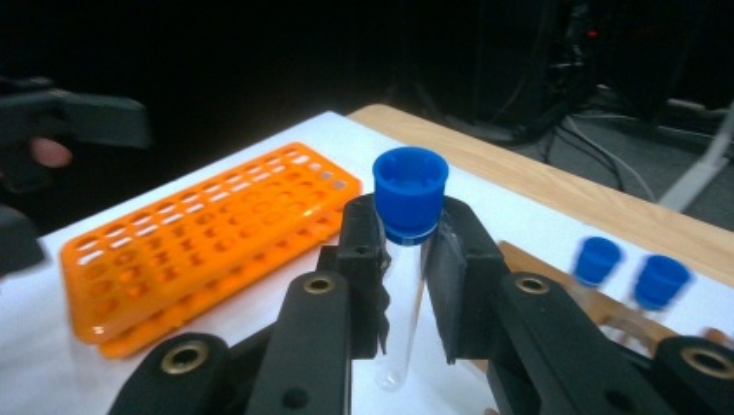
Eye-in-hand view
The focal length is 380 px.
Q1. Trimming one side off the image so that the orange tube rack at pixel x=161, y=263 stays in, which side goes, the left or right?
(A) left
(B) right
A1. B

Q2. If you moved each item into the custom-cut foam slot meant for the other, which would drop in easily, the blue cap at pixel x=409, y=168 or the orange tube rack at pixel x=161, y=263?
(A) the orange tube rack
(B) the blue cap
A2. B

